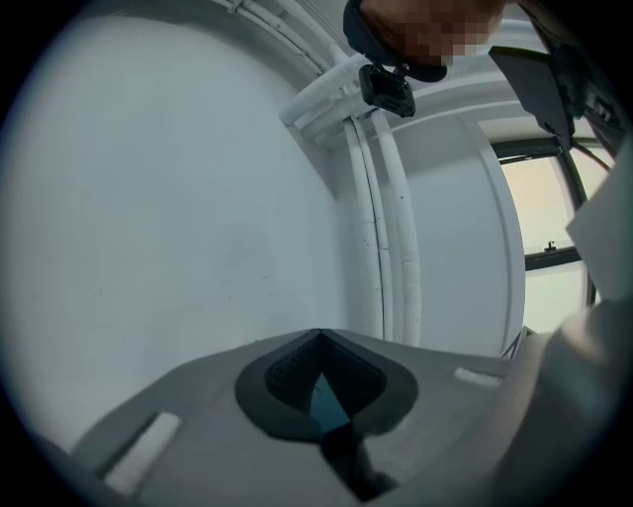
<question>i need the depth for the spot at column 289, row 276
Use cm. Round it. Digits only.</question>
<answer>67</answer>
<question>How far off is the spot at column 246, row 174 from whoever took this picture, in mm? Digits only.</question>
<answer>543</answer>
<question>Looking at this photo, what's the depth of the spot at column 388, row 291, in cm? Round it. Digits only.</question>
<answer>67</answer>
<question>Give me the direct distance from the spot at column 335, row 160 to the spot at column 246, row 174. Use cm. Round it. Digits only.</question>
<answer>80</answer>
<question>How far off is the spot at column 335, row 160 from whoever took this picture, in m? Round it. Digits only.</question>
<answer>1.07</answer>
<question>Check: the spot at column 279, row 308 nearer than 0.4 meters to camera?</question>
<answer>No.</answer>
